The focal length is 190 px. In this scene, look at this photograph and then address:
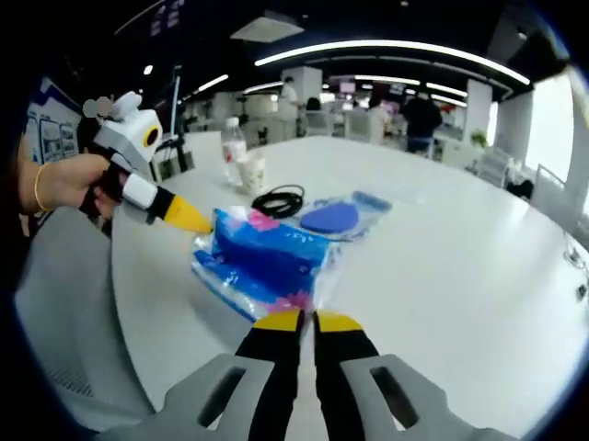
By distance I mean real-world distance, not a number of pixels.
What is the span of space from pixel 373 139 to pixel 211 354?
272.6 cm

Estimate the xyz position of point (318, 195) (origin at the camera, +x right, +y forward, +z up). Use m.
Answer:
(0.031, 0.429, 0.063)

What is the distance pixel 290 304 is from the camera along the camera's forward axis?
0.13 m

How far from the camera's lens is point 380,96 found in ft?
8.46

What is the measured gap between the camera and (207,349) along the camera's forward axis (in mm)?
150

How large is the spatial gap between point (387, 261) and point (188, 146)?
2173mm

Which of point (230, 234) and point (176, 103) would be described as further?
point (176, 103)

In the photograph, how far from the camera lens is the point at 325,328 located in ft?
0.28

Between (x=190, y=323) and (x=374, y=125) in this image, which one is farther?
(x=374, y=125)

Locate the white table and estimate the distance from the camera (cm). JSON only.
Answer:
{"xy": [460, 248], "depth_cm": 26.7}

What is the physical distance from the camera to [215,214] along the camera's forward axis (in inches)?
6.89

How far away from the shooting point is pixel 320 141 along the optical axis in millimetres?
1004

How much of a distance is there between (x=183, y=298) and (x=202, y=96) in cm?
613.7

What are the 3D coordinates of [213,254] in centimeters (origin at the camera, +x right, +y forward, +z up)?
(-8.0, 15.7, -2.7)

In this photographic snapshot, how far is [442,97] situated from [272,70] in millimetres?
4785

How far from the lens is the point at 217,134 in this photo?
186.1cm

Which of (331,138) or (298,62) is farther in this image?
(298,62)

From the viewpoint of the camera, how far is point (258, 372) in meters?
0.05
